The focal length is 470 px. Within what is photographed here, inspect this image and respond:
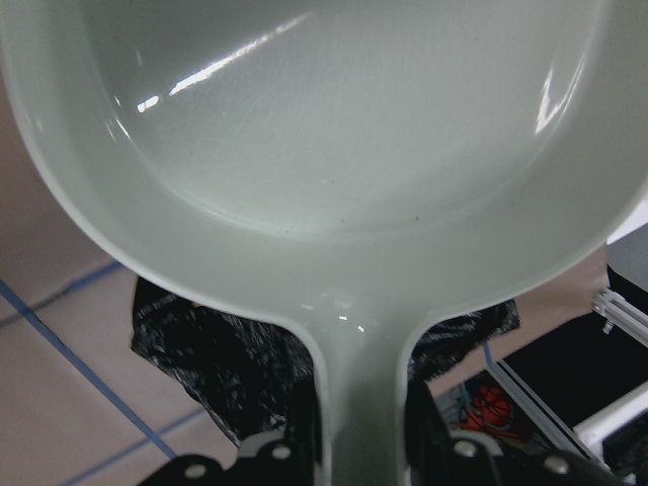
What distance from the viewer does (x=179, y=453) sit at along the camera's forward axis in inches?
24.43

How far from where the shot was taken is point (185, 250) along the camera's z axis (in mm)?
184

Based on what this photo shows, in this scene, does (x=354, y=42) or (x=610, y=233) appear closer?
(x=610, y=233)

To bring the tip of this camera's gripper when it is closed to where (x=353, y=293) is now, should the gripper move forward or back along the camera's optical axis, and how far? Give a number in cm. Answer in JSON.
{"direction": "forward", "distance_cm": 2.7}

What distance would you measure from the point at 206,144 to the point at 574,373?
1.41 metres

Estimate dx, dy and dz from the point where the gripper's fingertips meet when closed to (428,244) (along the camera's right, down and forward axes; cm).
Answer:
(3.3, -5.7, 4.6)

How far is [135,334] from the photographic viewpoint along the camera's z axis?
15.19 inches

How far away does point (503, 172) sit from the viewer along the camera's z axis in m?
0.21

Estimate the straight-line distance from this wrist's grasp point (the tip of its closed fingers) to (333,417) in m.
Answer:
0.02

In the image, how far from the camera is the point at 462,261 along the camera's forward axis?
7.46 inches

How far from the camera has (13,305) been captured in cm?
45.0

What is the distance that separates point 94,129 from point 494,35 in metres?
0.17

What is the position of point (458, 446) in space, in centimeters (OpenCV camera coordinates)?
(3.2, 4.9, 11.3)

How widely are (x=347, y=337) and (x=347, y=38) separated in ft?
0.43

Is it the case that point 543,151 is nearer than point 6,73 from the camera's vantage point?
No

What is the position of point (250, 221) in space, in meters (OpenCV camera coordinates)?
(-0.035, -0.010, 0.217)

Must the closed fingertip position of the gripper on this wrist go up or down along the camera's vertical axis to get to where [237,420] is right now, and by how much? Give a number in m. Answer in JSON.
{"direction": "down", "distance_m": 0.121}

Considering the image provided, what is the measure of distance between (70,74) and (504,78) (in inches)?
7.10

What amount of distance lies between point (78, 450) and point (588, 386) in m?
1.26

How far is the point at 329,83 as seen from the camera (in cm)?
21.1

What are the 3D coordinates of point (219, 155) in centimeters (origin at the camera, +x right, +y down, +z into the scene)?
(-4.8, -4.0, 21.3)

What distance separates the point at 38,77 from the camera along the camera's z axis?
16.0 centimetres

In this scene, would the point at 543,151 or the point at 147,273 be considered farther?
the point at 543,151

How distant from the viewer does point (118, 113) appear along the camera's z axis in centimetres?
20.1

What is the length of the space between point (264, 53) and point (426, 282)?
0.12 meters

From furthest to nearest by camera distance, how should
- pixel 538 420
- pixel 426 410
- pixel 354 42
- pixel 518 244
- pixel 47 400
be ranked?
pixel 538 420 → pixel 47 400 → pixel 354 42 → pixel 518 244 → pixel 426 410

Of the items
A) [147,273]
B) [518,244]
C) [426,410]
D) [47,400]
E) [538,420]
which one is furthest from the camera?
[538,420]
